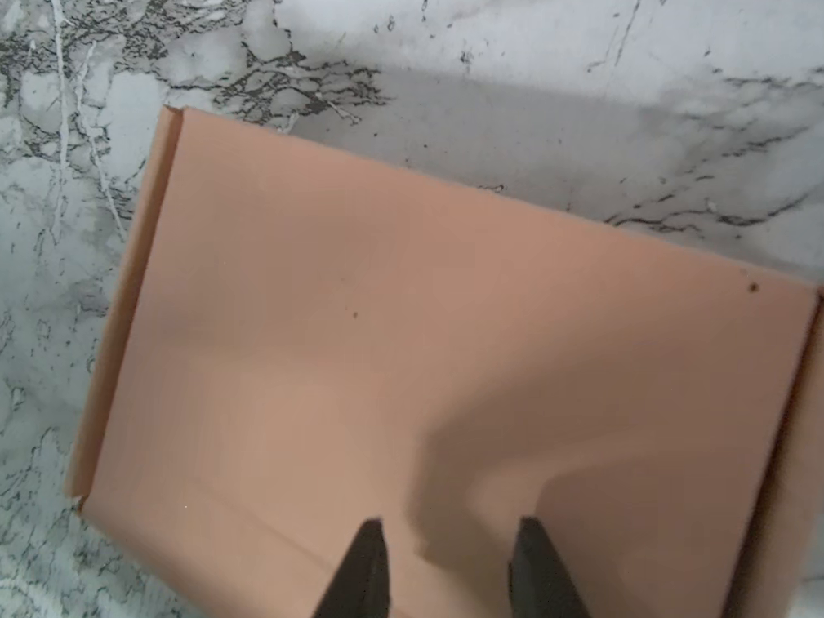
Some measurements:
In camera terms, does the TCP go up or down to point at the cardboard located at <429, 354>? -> Up.
